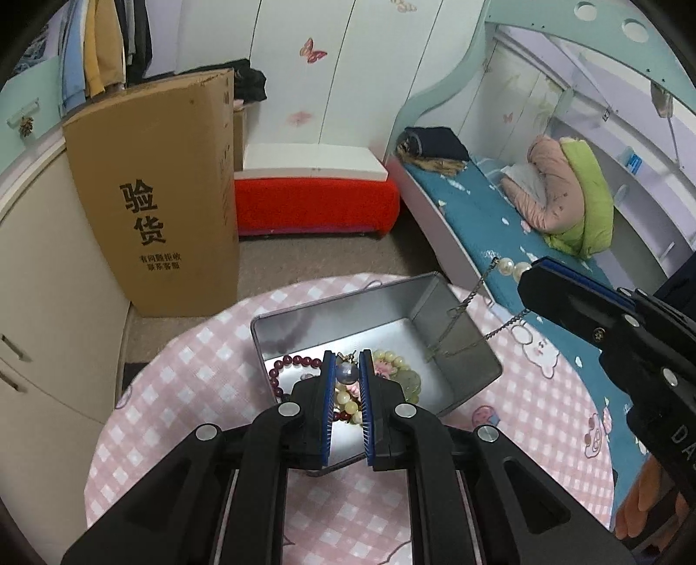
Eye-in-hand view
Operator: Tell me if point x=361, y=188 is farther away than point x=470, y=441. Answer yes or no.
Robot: Yes
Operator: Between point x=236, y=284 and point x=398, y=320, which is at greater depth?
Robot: Point x=236, y=284
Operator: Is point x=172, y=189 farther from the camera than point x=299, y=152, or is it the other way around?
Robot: Point x=299, y=152
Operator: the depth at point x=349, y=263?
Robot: 130.0 cm
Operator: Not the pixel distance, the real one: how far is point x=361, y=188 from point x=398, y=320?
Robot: 100.4 cm
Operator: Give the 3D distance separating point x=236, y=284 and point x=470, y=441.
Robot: 109.6 cm
